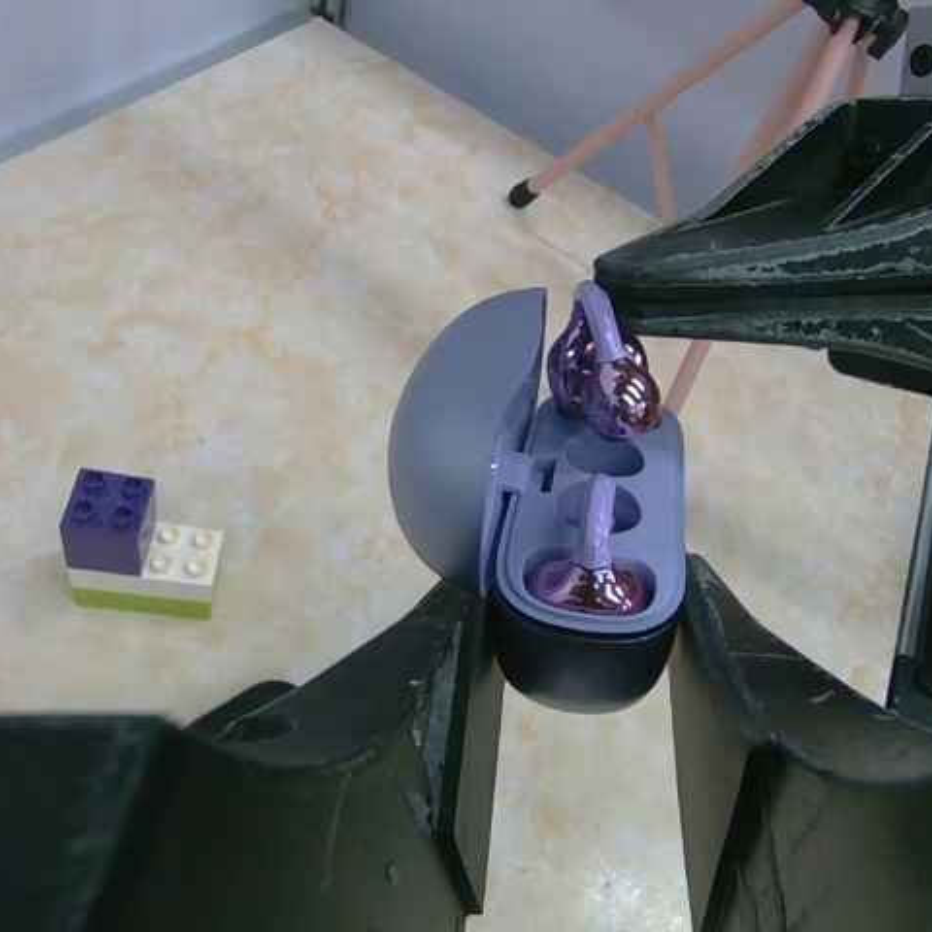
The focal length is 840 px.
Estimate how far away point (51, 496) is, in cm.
44.5
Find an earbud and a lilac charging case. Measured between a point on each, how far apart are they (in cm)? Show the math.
Earbud: at (577, 583), depth: about 11.3 cm
Lilac charging case: at (498, 461), depth: about 12.2 cm
Gap across the image: about 2.0 cm
Depth gap = 12.2 - 11.3 = 0.9 cm
Total distance = sqrt(gap across the image^2 + depth gap^2) = sqrt(2.0^2 + 0.9^2) = 2.2 cm
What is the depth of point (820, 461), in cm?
68.5
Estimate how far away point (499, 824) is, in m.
0.428
